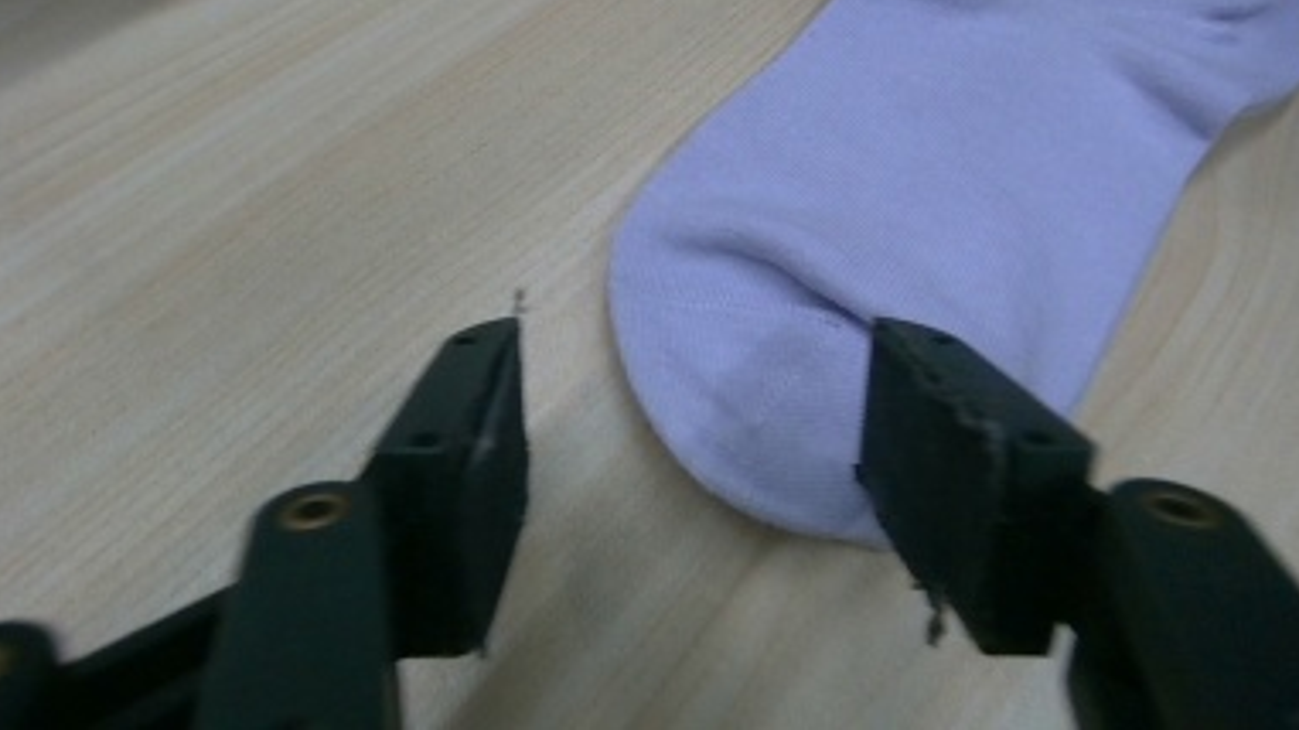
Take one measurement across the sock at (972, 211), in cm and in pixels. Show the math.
Physical size: about 8.5 cm
Edges: (769, 69), (1121, 316)
Apparent size = sqrt((1121 - 769)^2 + (316 - 69)^2) = 430 px
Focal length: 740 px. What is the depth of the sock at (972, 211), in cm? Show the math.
Distance from the camera = focal length * physical size / apparent size = 740 * 8.5 / 430 = 14.6 cm
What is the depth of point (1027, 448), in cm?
6.5
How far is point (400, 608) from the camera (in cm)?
7.0
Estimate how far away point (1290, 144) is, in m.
0.168
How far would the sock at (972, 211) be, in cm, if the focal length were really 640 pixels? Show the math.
Distance from the camera = focal length * physical size / apparent size = 640 * 8.5 / 430 = 12.7 cm
